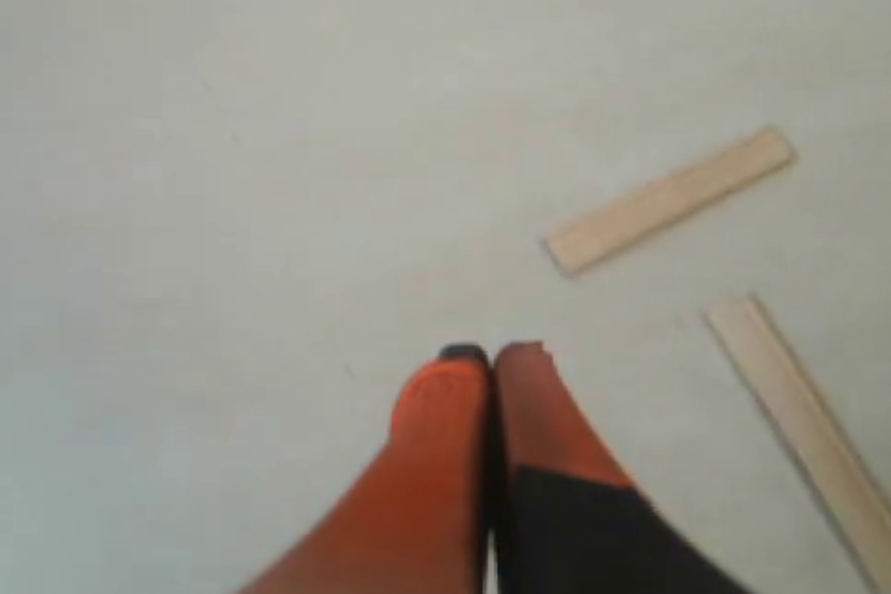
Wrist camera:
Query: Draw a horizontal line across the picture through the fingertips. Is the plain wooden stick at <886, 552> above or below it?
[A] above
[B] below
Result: B
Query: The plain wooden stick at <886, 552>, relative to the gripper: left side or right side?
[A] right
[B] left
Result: A
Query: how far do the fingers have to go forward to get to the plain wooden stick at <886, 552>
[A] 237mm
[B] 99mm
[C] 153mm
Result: C
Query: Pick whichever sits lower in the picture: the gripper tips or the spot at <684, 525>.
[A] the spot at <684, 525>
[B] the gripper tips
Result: A
